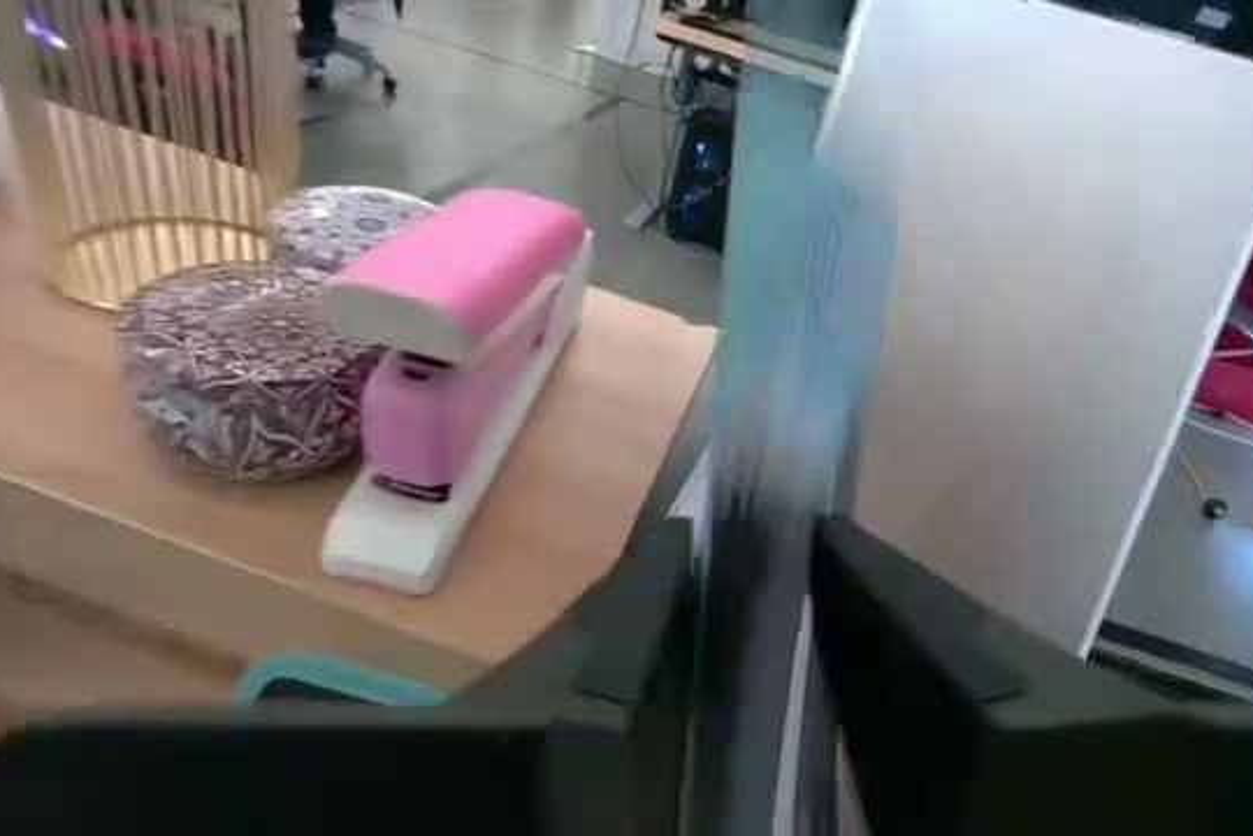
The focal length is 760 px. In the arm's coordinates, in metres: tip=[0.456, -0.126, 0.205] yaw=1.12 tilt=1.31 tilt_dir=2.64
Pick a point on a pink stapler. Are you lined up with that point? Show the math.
Pink stapler: at (453, 349)
Where the gripper would land if it went straight down: (766, 545)
Error right in the picture ≈ -0.058 m
Error up in the picture ≈ 0.056 m
Picture right, in the arm's axes = (cos(yaw), sin(yaw)) = (cos(1.12), sin(1.12)) = (0.436, 0.900)
Picture up, in the arm's axes = (-sin(yaw), cos(yaw)) = (-0.900, 0.436)
Move = error right × picture right + error up × picture up = -0.058 × (0.436, 0.900) + 0.056 × (-0.900, 0.436) = (-0.076, -0.028) m
Target = tip + move = (0.456, -0.126) + (-0.076, -0.028) = (0.380, -0.154) m
Length of the move = √((-0.076)² + (-0.028)²) = 0.081 m
Lined up (within 0.02 m)? 0.081 ≥ 0.02, so no
